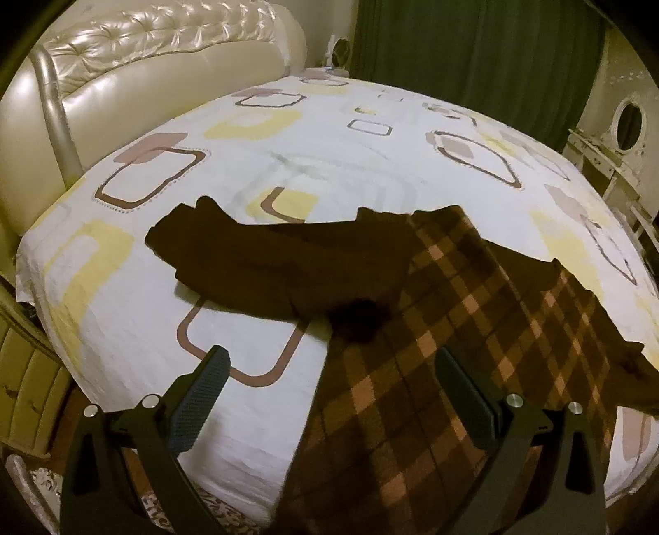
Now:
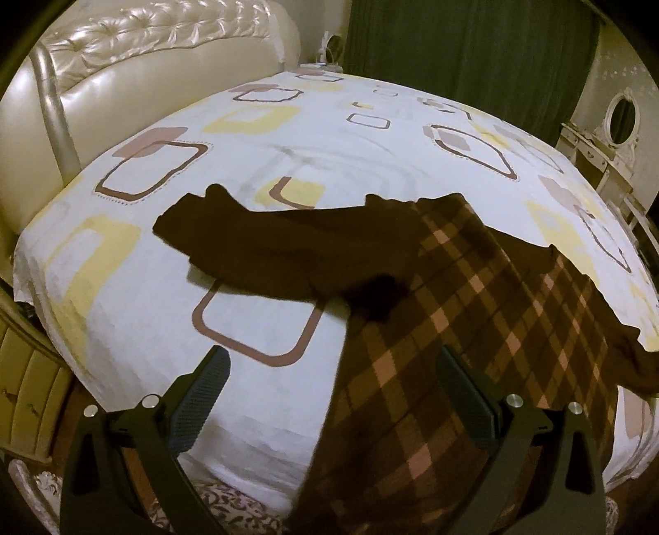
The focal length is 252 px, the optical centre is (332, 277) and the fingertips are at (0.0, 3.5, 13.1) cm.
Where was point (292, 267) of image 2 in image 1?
[276, 285]
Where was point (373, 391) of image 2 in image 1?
[349, 417]
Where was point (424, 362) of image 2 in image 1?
[407, 387]
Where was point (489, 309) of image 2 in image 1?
[483, 331]
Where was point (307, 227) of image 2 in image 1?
[296, 240]
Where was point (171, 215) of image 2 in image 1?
[162, 225]
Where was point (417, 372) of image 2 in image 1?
[398, 398]
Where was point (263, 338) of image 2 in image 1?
[243, 357]
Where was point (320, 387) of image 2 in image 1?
[296, 410]
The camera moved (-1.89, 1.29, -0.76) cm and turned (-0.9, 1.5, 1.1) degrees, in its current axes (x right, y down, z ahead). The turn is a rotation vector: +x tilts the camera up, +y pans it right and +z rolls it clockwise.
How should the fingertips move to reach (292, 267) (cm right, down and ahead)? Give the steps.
Same point in image 1: (276, 285)
Lens distortion: small
Without the rotation = (276, 285) rotated by (0.9, -1.5, -1.1) degrees = (269, 282)
Shift in x = 269 - 292 = -23 px
Pixels from centre = 269 - 332 = -63 px
Depth = (focal length * move right - pixels from centre * move ahead) / shift = (252 * (-1.89) - (-63) * (-0.76)) / (-23) = (-476.28 - 47.88) / (-23) = -524.16 / (-23) = 22.8 cm
Right of the camera = (x - centre x) * depth / focal length = (292 - 332) * 22.8 / 252 = -3.6 cm
Down from the camera = (y - centre y) * depth / focal length = (267 - 277) * 22.8 / 252 = -0.9 cm
From the fingertips = (right, down, depth) - fingertips = (-3.6, -0.9, 22.8) - (0.0, 3.5, 13.1) = (-3.6, -4.4, 9.7) cm
Is that point where the fingertips would close? no
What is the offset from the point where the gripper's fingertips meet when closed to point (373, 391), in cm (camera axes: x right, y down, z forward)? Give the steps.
Same point in image 1: (349, 417)
Lens distortion: significant, but it mostly cancels in the depth
Without the rotation = (349, 417) rotated by (0.9, -1.5, -1.1) degrees = (345, 411)
Shift in x = 345 - 373 = -28 px
Pixels from centre = 345 - 332 = 13 px
Depth = (focal length * move right - pixels from centre * move ahead) / shift = (252 * (-1.89) - 13 * (-0.76)) / (-28) = (-476.28 - (-9.88)) / (-28) = -466.4 / (-28) = 16.7 cm
Right of the camera: about 3.0 cm
Down from the camera: about 8.1 cm
From the fingertips = (right, down, depth) - fingertips = (3.0, 8.1, 16.7) - (0.0, 3.5, 13.1) = (3.0, 4.6, 3.6) cm
Is that point where the fingertips would close? no
